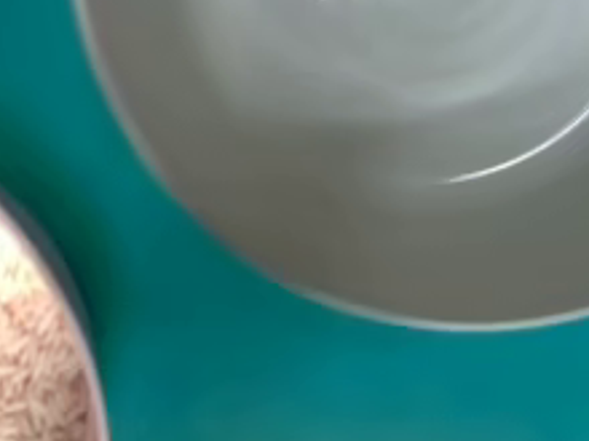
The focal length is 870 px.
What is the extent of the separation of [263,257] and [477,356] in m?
0.074

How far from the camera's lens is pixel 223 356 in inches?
7.26

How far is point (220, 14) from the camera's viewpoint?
0.162 meters

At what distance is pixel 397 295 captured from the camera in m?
0.139

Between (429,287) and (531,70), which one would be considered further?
(531,70)

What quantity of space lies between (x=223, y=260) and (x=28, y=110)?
1.96 inches

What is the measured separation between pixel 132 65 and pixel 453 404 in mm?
102

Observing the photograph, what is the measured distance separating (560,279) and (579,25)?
5.3 cm

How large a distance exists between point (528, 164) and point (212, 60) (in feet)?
0.207

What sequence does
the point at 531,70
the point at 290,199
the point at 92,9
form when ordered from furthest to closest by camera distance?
the point at 531,70 > the point at 290,199 > the point at 92,9

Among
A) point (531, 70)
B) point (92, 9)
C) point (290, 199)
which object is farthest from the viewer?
point (531, 70)

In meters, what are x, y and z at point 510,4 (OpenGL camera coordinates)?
(0.040, 0.040, -0.170)

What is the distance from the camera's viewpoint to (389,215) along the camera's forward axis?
162 millimetres

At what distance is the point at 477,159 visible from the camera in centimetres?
17.1

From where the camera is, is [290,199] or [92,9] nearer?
[92,9]

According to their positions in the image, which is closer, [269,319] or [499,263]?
[499,263]

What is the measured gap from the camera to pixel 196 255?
18.1 cm

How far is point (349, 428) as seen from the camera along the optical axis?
188 mm

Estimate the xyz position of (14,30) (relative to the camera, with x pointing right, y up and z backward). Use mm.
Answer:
(-56, 37, -172)

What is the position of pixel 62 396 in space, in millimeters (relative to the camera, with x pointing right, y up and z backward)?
(-46, -35, -168)

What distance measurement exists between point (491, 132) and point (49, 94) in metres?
0.087

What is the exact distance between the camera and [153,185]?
0.584 feet

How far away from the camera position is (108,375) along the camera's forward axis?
18.5 centimetres
